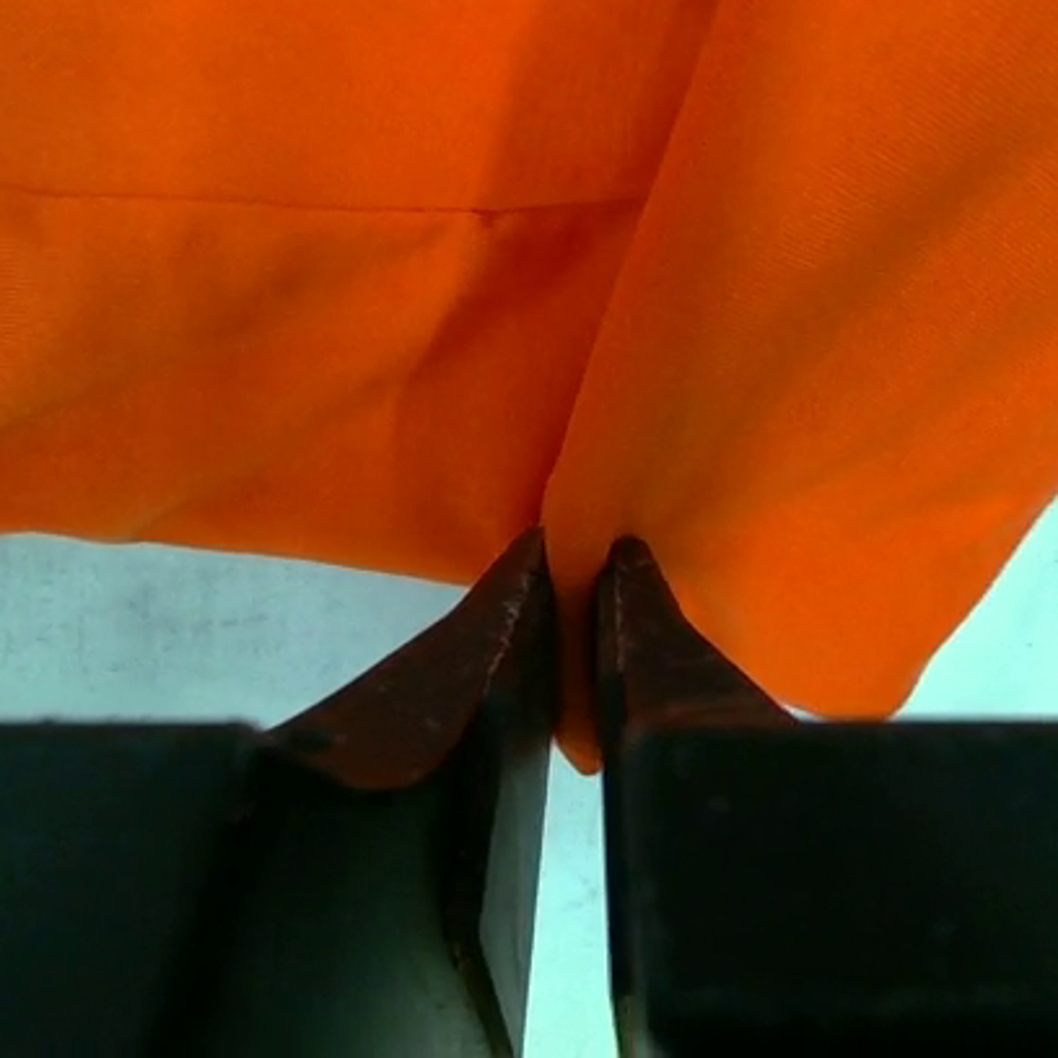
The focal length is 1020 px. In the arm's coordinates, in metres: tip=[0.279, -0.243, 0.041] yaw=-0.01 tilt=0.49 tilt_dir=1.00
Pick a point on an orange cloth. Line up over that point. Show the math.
Orange cloth: pixel (374, 190)
Going straight down, the gripper lands at: (581, 559)
Gap right in the image: about -0.023 m
Gap up in the image: about 0.051 m
Image right, in the arm's axes = (cos(yaw), sin(yaw)) = (cos(-0.01), sin(-0.01)) = (1.000, -0.010)
Image up, in the arm's axes = (-sin(yaw), cos(yaw)) = (0.010, 1.000)
Move = gap right * image right + gap up * image up = -0.023 * (1.000, -0.010) + 0.051 * (0.010, 1.000) = (-0.022, 0.051) m
Goal = tip + move = (0.279, -0.243) + (-0.022, 0.051) = (0.257, -0.192) m
Length of the move = sqrt((-0.022)^2 + 0.051^2) = 0.056 m
Lined up before moving (within 0.02 m)? 0.056 >= 0.02, so no
